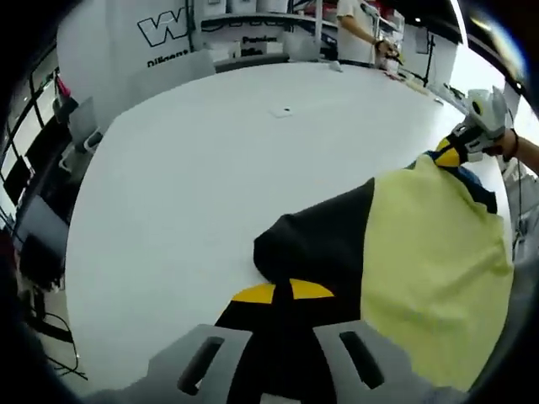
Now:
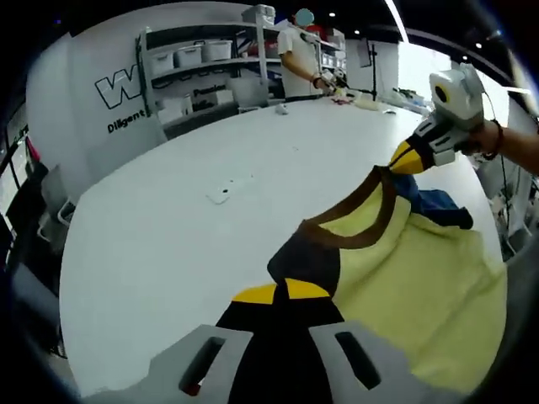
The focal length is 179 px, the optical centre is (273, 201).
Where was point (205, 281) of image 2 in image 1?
[262, 172]
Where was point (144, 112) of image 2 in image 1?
[188, 51]
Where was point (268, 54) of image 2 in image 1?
[325, 16]
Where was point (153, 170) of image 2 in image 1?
[205, 91]
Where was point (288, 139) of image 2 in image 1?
[343, 89]
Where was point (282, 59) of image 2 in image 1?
[341, 21]
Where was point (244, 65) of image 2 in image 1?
[299, 22]
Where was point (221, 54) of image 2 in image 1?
[276, 7]
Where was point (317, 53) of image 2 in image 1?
[375, 27]
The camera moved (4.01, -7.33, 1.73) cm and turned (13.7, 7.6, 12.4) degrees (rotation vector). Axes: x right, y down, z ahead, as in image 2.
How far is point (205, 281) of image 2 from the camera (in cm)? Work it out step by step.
Match in image 1: (262, 172)
Lens distortion: too large to triangulate
Depth ≈ 18.6 cm
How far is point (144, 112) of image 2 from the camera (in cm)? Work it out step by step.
Match in image 1: (188, 51)
Lens distortion: too large to triangulate
Depth ≈ 159.3 cm
